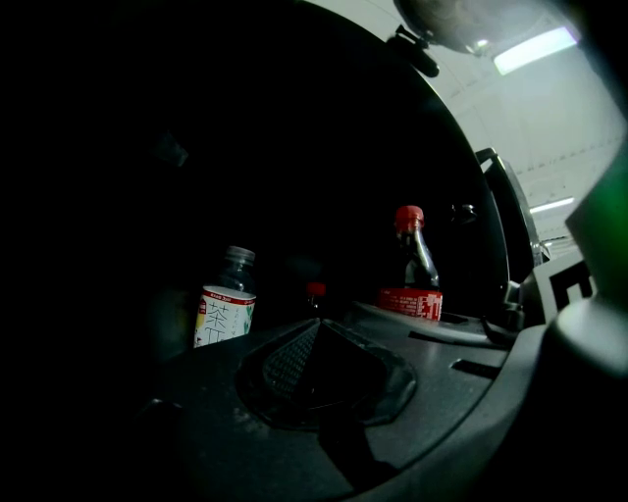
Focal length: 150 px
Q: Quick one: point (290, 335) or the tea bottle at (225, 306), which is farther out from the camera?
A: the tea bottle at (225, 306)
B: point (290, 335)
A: A
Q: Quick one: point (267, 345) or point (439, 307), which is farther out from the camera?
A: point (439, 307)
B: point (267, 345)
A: A
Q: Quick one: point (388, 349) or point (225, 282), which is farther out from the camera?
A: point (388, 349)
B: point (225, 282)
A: B
